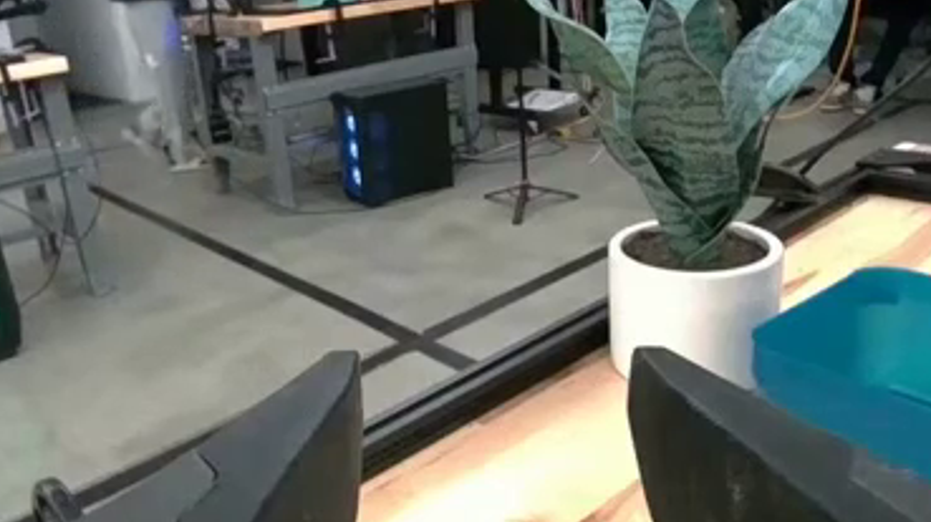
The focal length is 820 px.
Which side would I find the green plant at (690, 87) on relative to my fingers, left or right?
right
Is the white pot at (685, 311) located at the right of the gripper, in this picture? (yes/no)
yes
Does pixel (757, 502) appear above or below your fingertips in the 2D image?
below
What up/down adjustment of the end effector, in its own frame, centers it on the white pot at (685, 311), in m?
down by 0.126 meters
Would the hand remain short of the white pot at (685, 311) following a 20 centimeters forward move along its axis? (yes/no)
yes
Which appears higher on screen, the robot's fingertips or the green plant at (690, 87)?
the green plant at (690, 87)
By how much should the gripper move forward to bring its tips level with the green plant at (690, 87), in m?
0.283 meters
